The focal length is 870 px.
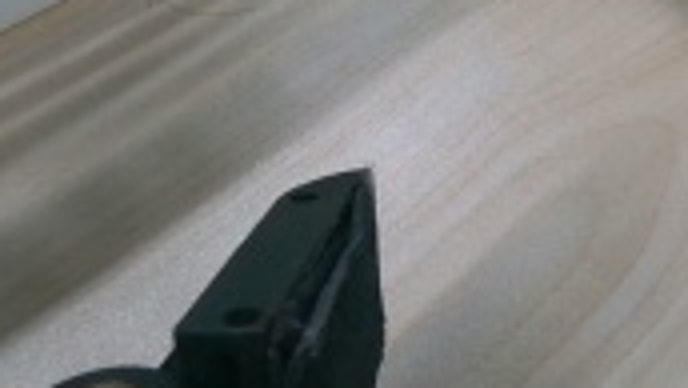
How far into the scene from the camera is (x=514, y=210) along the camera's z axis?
146 millimetres

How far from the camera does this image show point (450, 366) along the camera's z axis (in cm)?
13.5

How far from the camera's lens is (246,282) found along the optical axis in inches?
3.13

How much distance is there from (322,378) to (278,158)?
0.235 ft

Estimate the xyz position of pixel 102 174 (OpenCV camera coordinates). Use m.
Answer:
(-0.036, -0.003, 0.145)

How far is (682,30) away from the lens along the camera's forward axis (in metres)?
0.165

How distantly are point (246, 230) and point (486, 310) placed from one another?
4.0 cm

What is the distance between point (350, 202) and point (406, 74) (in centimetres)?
6.6

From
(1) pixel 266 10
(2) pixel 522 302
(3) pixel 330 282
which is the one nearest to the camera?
(3) pixel 330 282

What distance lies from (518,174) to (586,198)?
0.042 ft

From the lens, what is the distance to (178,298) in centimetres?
13.8

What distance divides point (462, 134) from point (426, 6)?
2.8cm

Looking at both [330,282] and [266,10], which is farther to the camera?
[266,10]

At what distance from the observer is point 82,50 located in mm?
154

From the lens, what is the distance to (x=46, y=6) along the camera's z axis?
0.154 meters

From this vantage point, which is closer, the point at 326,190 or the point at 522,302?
the point at 326,190

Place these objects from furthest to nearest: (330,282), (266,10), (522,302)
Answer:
1. (266,10)
2. (522,302)
3. (330,282)

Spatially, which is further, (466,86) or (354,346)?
(466,86)

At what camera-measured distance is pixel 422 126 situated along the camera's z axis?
152 millimetres

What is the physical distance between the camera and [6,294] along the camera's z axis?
13.7cm

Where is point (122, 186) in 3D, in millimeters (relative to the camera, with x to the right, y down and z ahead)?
(-33, -1, 145)

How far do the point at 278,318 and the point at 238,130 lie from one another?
0.080m

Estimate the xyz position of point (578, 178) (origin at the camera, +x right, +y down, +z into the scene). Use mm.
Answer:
(41, -3, 149)
